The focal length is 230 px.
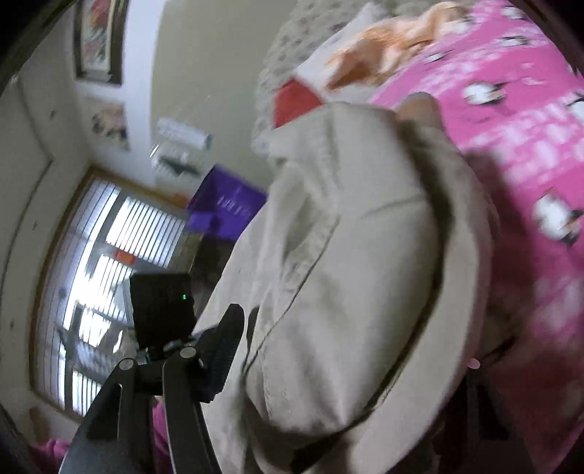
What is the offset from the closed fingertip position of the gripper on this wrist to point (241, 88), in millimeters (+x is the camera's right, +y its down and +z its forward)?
(-317, -974, 906)

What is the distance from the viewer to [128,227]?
7.524ft

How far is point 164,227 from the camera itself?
2.572 meters

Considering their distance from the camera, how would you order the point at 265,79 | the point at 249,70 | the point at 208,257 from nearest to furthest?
the point at 265,79 → the point at 249,70 → the point at 208,257

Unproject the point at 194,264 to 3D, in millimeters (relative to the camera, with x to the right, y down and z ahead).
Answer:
(-1011, 150, 2081)

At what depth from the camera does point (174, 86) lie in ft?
3.389

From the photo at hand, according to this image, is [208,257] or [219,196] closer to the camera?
[219,196]

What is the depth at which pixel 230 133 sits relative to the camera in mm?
1410

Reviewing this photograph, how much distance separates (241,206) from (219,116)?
2.657ft

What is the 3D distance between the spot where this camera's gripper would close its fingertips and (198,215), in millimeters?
958

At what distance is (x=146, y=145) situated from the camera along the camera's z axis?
162.6cm

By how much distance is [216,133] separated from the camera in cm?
143.2

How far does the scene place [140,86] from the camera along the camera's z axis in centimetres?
100.3

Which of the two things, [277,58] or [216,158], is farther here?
[216,158]

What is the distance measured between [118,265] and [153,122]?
1.797 metres

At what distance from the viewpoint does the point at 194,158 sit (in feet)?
5.661

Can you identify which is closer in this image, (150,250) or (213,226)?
(213,226)

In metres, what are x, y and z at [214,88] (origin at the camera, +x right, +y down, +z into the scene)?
(-0.503, -0.990, 1.054)

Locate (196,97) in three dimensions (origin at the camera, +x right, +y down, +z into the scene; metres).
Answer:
(-0.658, -1.004, 1.128)

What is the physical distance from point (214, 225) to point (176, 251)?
1.985 metres

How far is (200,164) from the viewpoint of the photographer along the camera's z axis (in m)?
1.801

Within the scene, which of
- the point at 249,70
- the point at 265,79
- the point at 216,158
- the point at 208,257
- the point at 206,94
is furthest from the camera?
the point at 208,257

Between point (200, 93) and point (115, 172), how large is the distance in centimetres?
205.1

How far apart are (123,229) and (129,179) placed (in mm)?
668

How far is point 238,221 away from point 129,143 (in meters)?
1.818
